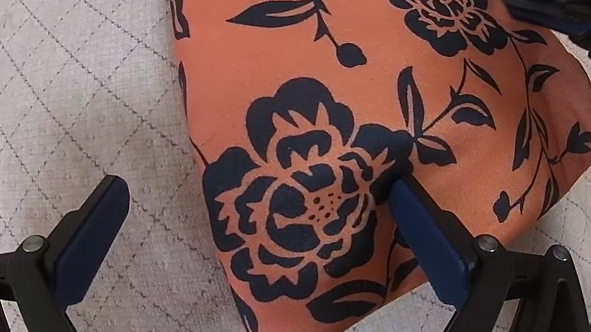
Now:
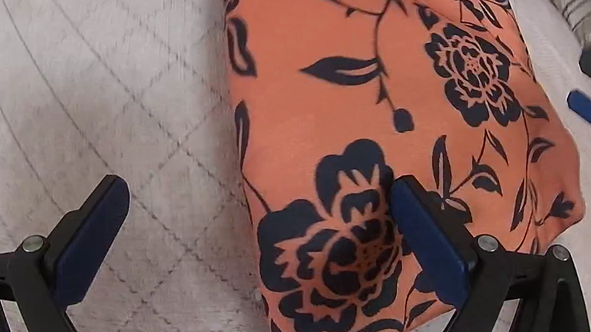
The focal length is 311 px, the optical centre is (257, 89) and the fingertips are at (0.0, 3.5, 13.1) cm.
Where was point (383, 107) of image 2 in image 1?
[324, 43]
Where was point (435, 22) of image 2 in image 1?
out of view
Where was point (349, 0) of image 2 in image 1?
out of view
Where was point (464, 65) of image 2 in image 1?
out of view
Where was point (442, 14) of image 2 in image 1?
out of view
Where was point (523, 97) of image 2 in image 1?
[512, 22]
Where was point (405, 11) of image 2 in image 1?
out of view
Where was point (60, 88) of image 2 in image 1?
[40, 88]
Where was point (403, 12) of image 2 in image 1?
out of view
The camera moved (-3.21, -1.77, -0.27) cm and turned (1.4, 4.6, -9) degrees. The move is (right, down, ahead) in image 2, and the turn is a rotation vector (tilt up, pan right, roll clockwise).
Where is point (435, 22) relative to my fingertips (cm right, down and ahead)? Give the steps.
In image 1: out of view, so can't triangulate
Depth ≈ 14.7 cm
Right of the camera ≈ 9.8 cm
Down from the camera ≈ -3.7 cm
From the fingertips = (right, down, depth) − fingertips = (9.8, -3.7, 14.7) − (0.0, 3.5, 13.1) = (9.8, -7.2, 1.6) cm
Between the fingers? no
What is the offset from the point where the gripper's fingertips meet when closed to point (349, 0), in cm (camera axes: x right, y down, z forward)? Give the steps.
In image 1: out of view, so can't triangulate
Depth ≈ 13.7 cm
Right of the camera ≈ 4.3 cm
Down from the camera ≈ -4.2 cm
From the fingertips = (right, down, depth) − fingertips = (4.3, -4.2, 13.7) − (0.0, 3.5, 13.1) = (4.3, -7.7, 0.6) cm
Between the fingers? no
